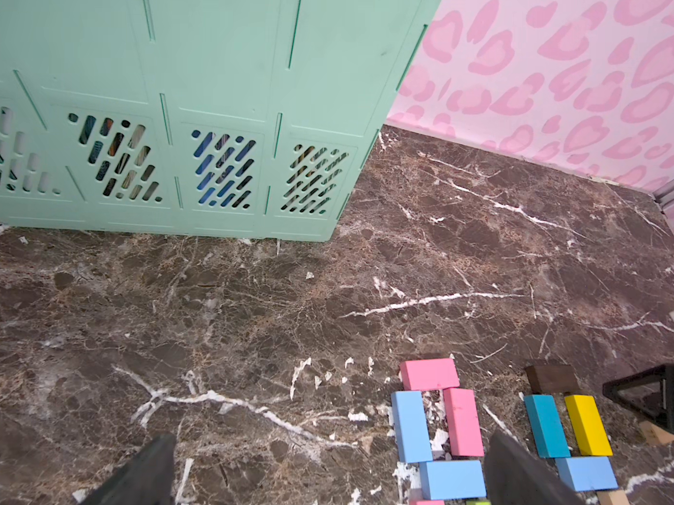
In the camera picture, the jaws need to travel toward the mint green file box seen at 180,81 by going up.
Horizontally, the mint green file box seen at 180,81 is offset from the gripper to the left.
The mint green file box seen at 180,81 is at a depth of 215 mm.
